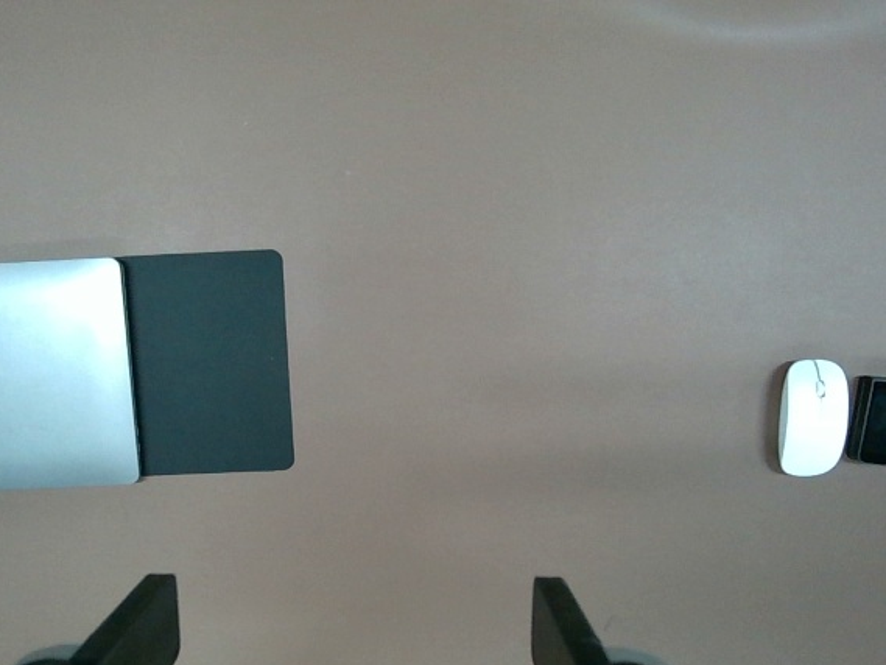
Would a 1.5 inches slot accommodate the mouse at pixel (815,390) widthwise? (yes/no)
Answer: no
